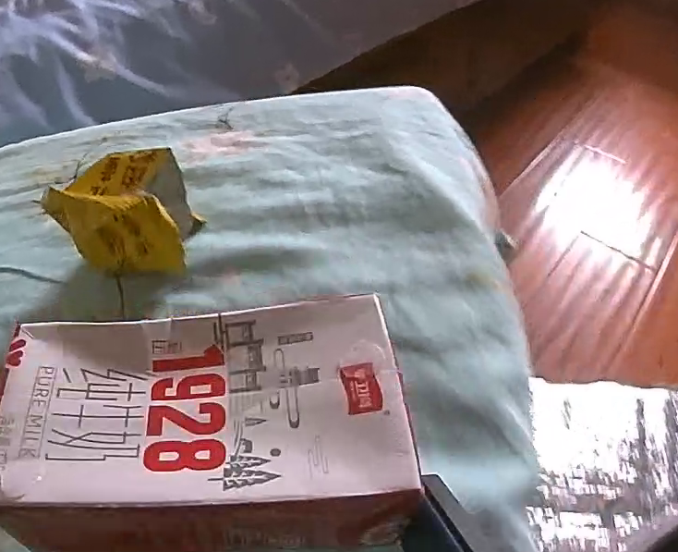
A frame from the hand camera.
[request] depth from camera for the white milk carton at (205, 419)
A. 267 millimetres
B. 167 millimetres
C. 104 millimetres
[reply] C
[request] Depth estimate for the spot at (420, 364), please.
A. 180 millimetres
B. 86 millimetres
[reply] A
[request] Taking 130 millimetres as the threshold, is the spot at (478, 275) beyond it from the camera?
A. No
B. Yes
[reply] B
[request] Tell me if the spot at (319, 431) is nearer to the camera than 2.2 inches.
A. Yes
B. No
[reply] B
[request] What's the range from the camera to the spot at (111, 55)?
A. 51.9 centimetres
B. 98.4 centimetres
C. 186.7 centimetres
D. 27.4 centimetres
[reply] A
